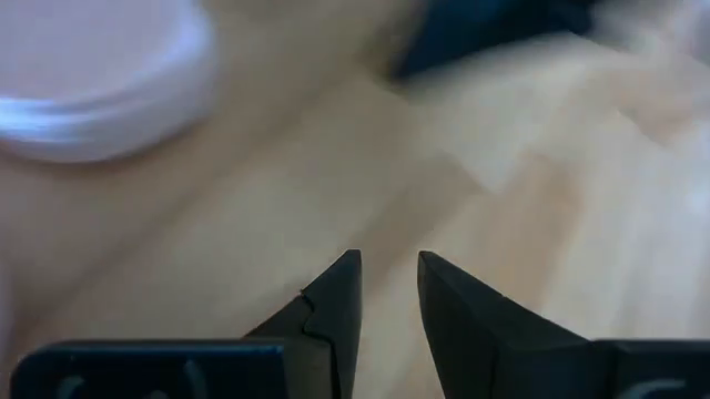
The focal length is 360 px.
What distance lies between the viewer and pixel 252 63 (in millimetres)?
158

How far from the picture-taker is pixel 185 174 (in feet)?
0.425

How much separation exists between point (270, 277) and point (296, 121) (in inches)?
2.70

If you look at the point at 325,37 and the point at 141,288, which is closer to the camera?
the point at 141,288

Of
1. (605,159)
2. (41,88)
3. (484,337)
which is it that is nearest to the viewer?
(484,337)

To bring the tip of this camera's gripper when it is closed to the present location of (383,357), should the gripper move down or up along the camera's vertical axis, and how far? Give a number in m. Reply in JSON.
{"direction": "down", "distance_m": 0.039}

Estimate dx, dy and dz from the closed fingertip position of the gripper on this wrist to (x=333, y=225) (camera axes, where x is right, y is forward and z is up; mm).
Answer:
(-20, 36, 10)

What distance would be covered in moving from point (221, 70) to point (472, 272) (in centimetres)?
14.1

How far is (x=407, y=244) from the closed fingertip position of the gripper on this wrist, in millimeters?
48

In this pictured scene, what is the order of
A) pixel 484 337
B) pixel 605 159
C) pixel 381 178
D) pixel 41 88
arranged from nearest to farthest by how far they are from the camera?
pixel 484 337 → pixel 41 88 → pixel 381 178 → pixel 605 159

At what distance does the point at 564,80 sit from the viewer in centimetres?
25.3

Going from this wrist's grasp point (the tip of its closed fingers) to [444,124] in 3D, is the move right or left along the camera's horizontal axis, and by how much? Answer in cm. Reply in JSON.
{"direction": "right", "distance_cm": 3.6}

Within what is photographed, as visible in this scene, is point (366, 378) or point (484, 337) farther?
point (366, 378)

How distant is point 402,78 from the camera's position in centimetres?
14.5

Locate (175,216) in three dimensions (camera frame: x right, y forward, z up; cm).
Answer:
(-6.3, 12.3, -0.5)

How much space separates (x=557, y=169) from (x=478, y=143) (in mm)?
58

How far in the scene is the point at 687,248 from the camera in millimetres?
226

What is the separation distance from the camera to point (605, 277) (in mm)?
196

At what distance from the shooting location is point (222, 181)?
13.4cm

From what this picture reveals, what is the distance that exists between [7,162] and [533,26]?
180mm

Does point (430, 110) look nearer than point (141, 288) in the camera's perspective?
No

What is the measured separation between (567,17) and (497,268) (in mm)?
107

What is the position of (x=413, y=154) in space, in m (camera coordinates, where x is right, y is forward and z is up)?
(0.027, 0.175, 0.024)

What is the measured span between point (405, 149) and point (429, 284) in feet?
0.314

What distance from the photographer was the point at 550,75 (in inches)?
9.84

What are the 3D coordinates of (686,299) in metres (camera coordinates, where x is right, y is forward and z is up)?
(0.195, 0.211, -0.058)

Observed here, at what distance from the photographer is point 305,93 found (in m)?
0.164
